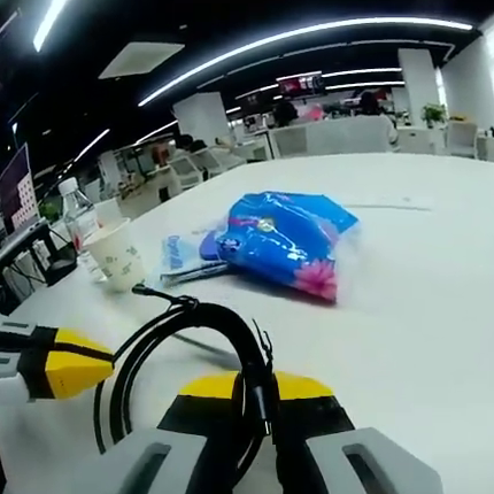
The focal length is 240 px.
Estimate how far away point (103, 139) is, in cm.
451.0
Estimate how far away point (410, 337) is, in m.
0.144
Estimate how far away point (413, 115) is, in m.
3.676
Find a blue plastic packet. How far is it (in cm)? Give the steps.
Pixel: (282, 237)
Endpoints: (272, 279), (301, 194)
Span in the image = √((301 - 272)² + (279 - 194)²) = 90 px
Real span ≈ 8.4 cm
Distance from the camera = focal length · real span / span in the image = 240 · 8.4 / 90 = 22.4 cm
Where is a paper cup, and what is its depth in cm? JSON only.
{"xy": [110, 246], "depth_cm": 26.5}
